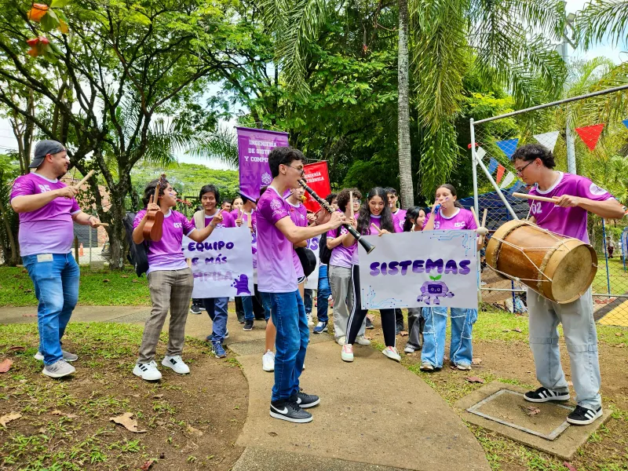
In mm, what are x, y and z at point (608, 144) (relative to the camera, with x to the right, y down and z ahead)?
(7715, -2373, 11258)

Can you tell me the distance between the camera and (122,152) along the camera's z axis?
13867 mm

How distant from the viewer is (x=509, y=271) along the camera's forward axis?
140 inches

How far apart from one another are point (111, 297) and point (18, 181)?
20.3ft

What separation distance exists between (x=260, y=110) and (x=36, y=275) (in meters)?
8.57

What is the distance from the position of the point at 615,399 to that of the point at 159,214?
4.24 metres

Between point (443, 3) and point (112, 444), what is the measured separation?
357 inches

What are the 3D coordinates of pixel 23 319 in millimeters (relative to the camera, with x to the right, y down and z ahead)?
(-4865, 1399, 7195)

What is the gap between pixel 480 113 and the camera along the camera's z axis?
14172 millimetres

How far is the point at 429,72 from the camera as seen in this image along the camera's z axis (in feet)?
29.1

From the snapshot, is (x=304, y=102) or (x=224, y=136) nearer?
(x=304, y=102)

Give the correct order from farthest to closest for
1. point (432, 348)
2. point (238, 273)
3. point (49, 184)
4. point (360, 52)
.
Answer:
point (360, 52)
point (238, 273)
point (432, 348)
point (49, 184)

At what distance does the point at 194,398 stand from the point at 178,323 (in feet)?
2.70

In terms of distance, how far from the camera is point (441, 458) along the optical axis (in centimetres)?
276

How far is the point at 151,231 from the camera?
3.77m

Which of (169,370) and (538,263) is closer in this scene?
(538,263)

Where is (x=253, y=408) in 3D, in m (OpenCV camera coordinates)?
(-0.47, 1.37, 3.39)

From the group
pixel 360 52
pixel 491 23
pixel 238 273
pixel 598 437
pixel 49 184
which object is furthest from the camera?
pixel 360 52

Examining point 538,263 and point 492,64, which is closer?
point 538,263

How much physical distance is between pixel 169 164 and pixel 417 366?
532 inches

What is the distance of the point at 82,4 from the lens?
34.6ft

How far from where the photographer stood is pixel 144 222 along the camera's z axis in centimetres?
371

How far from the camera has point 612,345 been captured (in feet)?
17.3
